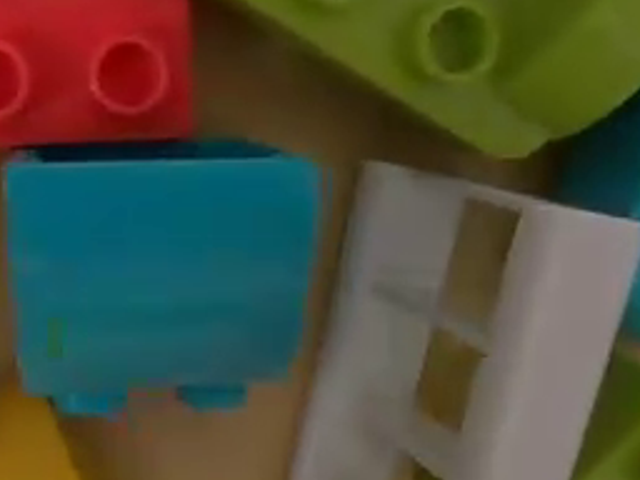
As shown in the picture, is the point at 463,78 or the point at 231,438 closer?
the point at 463,78

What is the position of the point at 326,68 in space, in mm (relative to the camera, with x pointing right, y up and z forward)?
(0, 23, 135)

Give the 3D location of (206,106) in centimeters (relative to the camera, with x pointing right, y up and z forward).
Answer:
(-1.5, 1.8, 13.2)

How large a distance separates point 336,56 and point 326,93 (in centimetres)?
2.1

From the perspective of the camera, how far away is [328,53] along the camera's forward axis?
0.379ft

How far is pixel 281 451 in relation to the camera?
0.471ft

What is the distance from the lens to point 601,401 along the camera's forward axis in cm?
13.1

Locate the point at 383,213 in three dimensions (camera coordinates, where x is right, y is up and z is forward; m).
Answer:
(0.008, 0.003, 0.134)

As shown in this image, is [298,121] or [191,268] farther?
[298,121]

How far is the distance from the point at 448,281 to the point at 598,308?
0.090ft

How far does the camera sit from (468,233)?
0.431ft

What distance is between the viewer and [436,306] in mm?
125

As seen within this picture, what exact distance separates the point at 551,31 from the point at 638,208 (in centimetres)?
2.5

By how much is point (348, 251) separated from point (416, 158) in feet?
0.052

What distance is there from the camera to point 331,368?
137 millimetres

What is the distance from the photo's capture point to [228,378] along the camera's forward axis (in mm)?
114

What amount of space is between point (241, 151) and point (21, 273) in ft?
0.097

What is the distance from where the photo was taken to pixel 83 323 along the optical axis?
10.5cm

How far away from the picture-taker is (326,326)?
139 millimetres
